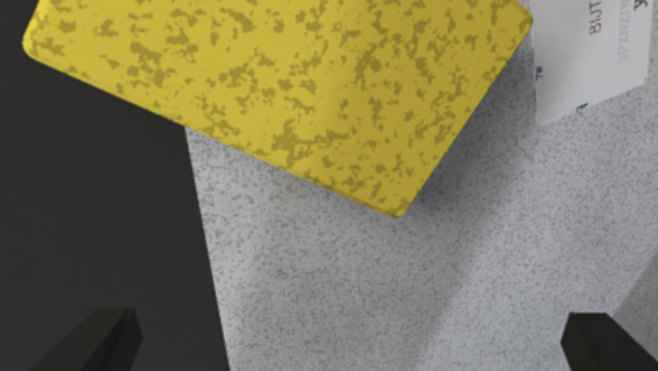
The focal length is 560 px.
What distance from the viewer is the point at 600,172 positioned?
0.811 ft

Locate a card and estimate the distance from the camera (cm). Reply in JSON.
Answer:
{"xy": [588, 33], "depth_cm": 20.9}

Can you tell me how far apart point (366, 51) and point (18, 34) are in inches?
3.59

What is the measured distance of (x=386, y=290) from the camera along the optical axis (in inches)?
9.36

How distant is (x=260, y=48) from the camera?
13.9cm

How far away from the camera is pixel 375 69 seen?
151 mm

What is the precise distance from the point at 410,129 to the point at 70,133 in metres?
0.099

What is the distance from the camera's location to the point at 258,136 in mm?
149

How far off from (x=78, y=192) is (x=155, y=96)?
5.9 centimetres

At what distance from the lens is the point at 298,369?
0.242m

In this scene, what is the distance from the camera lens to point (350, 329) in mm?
241

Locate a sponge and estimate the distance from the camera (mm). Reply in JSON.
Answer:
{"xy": [293, 59], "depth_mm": 143}

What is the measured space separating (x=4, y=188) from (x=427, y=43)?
0.129 meters

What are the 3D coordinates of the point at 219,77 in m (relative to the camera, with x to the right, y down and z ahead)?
(-0.027, -0.026, 0.139)

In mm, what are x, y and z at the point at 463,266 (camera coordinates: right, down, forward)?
(60, 36, 246)

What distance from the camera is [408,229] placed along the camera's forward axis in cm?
22.6
